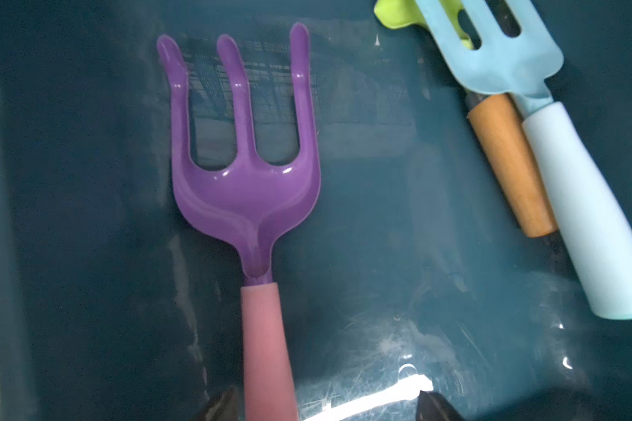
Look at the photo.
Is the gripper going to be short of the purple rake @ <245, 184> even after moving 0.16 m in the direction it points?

No.

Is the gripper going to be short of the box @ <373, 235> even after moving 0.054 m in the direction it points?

Yes.

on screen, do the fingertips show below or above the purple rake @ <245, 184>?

Below.

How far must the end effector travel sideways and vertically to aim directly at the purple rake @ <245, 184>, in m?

Left: 0.039 m, up: 0.054 m.

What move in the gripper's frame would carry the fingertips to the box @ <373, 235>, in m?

Right: 0.027 m, up: 0.025 m, forward: 0.076 m.

